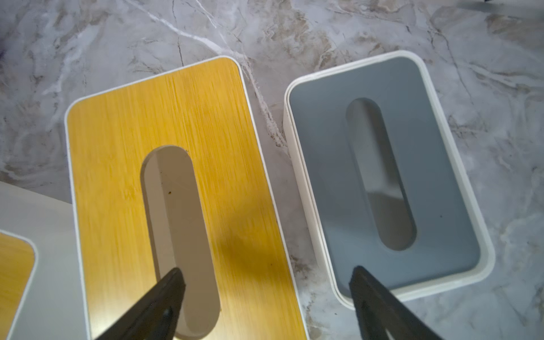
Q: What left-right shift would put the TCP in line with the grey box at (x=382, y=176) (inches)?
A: right by 3.6
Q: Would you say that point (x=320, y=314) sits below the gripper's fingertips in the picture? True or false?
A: True
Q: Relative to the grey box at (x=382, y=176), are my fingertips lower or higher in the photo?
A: Lower
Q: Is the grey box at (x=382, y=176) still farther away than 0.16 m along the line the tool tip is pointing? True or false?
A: False
